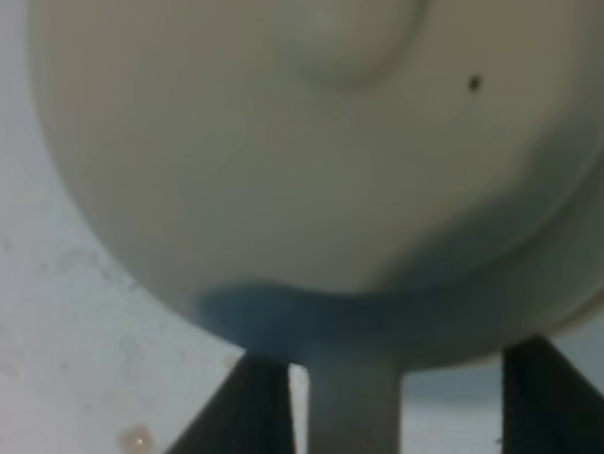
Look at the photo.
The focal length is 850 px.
(1) What left-right and up-down translation of the end effector aligns it with the brown teapot at 327,70, leaving depth alone? Round it. Answer in a sentence.
Solution: Move 1 centimeter left and 4 centimeters up to align with the brown teapot at 327,70.
